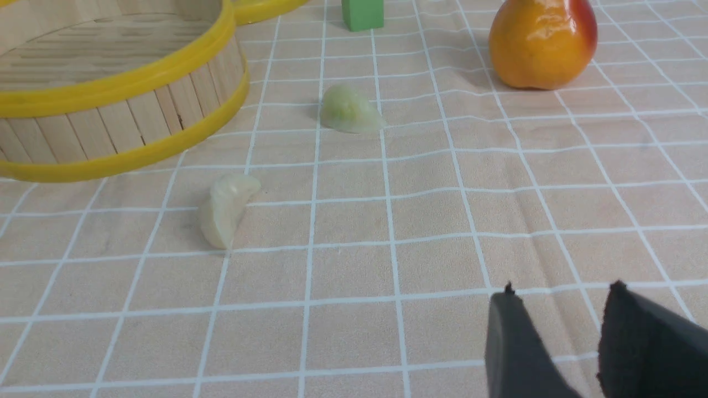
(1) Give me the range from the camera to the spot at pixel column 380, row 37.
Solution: 19.4 inches
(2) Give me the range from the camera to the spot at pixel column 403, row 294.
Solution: 10.5 inches
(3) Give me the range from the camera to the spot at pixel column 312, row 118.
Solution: 15.6 inches
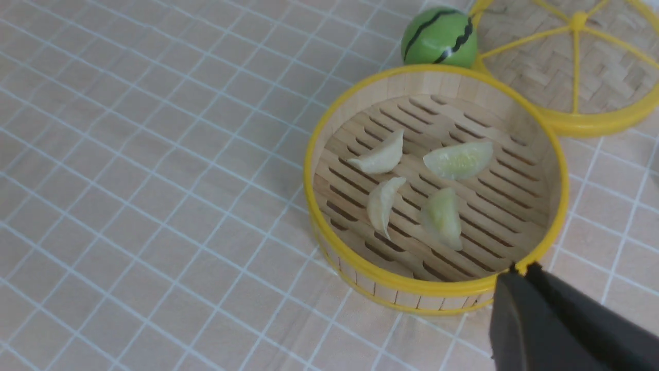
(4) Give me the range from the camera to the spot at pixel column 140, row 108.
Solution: 21.0 inches
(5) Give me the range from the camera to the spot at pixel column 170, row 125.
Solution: 20.5 inches
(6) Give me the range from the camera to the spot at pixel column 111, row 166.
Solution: 19.7 inches
